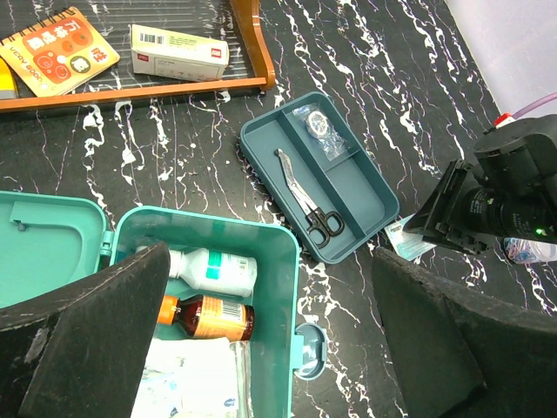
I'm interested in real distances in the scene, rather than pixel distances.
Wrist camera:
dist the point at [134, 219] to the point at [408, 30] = 617 millimetres
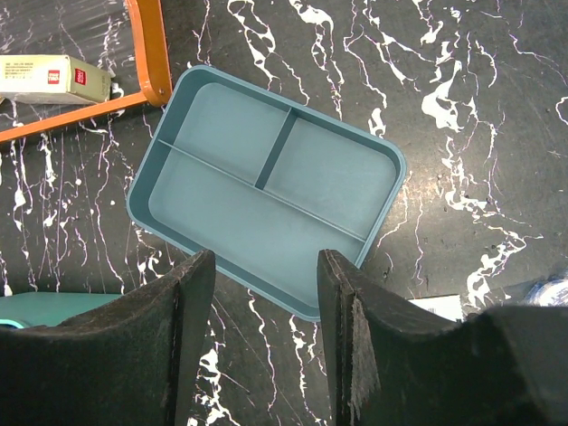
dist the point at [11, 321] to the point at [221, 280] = 158 millimetres
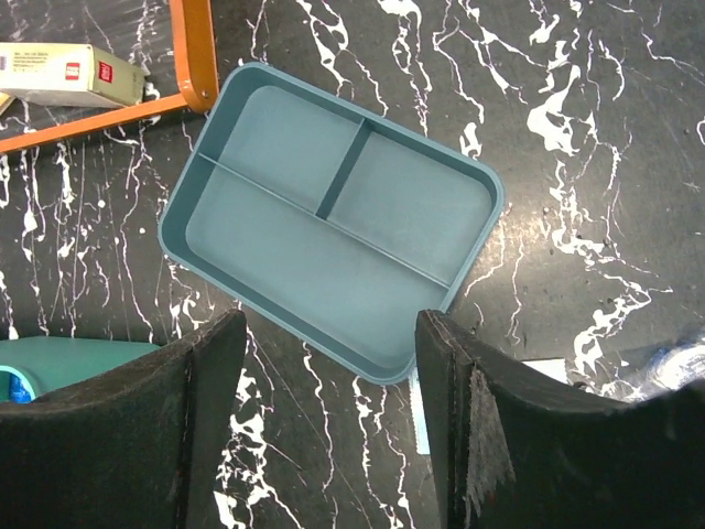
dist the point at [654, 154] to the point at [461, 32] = 151 millimetres
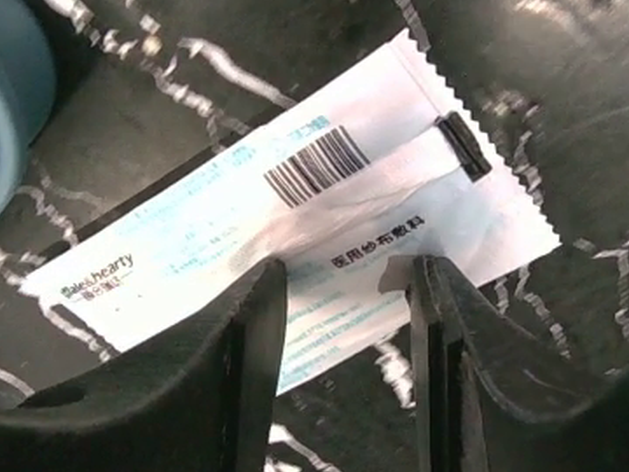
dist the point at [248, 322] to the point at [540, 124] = 66 millimetres
